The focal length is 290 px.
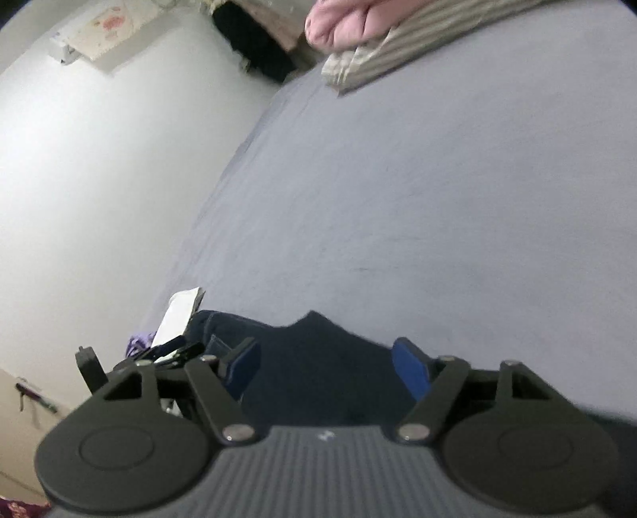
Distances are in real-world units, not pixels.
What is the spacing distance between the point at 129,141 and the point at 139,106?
0.949ft

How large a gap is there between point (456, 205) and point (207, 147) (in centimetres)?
204.6

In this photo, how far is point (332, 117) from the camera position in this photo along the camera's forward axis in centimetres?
61.4

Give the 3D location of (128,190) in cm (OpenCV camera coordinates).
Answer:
(-121.5, -50.8, 148.5)

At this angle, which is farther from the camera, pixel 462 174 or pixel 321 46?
pixel 321 46

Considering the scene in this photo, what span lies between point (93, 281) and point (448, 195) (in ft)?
5.939

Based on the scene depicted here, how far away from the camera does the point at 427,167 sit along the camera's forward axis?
11.70 inches

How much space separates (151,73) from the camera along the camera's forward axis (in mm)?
1520

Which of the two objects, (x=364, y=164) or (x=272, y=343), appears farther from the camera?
(x=364, y=164)

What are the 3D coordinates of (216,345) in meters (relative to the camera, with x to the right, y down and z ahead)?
(-0.157, 0.106, 0.400)

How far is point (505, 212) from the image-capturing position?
0.659 feet

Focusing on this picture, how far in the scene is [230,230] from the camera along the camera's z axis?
2.370ft

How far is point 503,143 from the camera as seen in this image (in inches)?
9.03

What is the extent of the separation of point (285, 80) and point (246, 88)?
0.331 metres

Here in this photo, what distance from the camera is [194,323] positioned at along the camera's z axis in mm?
470

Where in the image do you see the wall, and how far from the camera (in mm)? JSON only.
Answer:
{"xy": [99, 167], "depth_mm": 1348}

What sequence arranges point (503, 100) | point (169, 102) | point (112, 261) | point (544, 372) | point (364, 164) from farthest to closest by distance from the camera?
point (169, 102) → point (112, 261) → point (364, 164) → point (503, 100) → point (544, 372)

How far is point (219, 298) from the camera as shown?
548 mm
